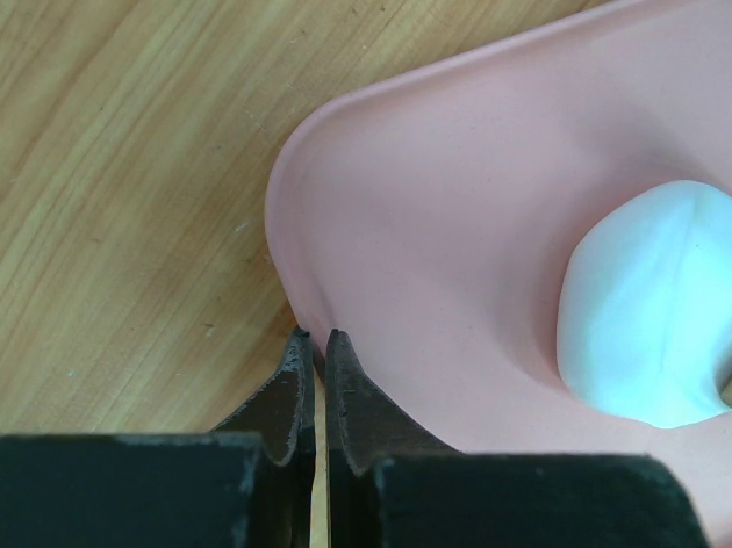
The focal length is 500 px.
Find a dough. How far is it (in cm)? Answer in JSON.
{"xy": [672, 278], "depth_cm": 15.7}
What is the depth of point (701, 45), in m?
0.16
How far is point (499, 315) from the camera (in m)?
0.17
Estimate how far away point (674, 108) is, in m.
0.16
